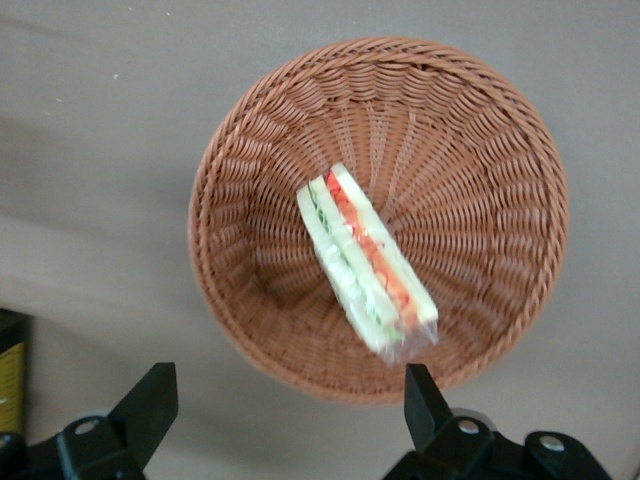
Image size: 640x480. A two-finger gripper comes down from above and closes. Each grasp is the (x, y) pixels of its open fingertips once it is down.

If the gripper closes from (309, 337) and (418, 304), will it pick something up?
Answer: No

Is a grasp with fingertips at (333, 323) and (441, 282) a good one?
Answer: Yes

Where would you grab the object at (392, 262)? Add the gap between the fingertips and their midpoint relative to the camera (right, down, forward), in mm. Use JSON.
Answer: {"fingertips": [[333, 320], [434, 273]], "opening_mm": 75, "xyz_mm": [41, 36, 263]}

